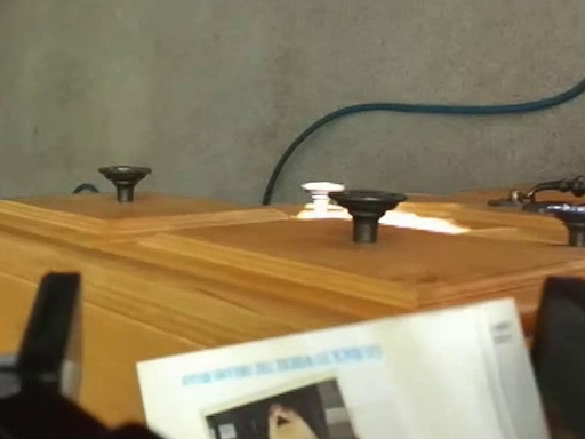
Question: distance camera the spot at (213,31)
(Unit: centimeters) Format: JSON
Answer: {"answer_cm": 146.5}

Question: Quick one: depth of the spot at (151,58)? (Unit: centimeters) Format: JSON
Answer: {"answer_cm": 161.4}

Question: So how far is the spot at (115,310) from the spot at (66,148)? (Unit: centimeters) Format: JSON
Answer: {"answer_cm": 170.4}

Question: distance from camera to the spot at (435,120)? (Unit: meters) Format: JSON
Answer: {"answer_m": 1.119}

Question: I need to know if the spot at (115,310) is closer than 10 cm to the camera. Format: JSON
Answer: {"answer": false}

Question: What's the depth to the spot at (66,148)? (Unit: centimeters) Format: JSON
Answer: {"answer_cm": 191.4}

